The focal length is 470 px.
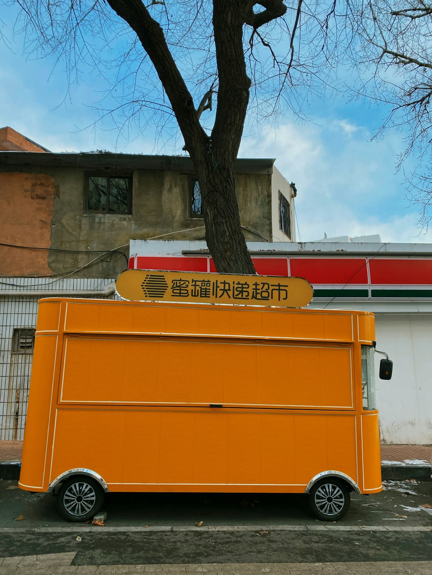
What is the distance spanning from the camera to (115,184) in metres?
11.9

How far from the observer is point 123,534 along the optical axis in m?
5.26

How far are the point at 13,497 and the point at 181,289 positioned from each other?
155 inches

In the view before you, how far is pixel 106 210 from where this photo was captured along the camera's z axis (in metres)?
11.7

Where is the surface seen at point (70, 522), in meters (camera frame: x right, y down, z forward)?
(-1.73, 2.80, 5.62)

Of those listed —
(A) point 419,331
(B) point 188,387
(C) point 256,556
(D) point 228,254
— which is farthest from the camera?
(A) point 419,331

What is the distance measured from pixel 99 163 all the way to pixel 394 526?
9.77m

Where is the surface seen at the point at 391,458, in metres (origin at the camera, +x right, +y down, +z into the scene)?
(3.39, 3.31, 9.12)

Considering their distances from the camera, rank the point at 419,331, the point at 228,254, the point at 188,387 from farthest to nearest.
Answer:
the point at 419,331
the point at 228,254
the point at 188,387

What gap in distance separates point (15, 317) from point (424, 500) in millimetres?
8578

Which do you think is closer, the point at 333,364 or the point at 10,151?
the point at 333,364

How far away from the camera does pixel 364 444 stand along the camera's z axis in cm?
600

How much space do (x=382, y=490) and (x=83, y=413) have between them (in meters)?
5.00

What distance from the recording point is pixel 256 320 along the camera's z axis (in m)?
6.09

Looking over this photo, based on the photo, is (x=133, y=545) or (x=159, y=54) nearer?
(x=133, y=545)

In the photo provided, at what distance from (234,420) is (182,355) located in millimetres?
1029

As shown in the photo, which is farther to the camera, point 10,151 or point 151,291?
point 10,151

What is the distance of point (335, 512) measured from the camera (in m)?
5.96

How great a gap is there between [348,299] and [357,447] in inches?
213

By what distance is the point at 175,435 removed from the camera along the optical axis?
5754 millimetres

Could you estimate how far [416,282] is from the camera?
11.0 m

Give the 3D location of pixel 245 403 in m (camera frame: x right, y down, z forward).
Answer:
(0.36, 1.45, 5.91)

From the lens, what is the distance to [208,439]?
228 inches
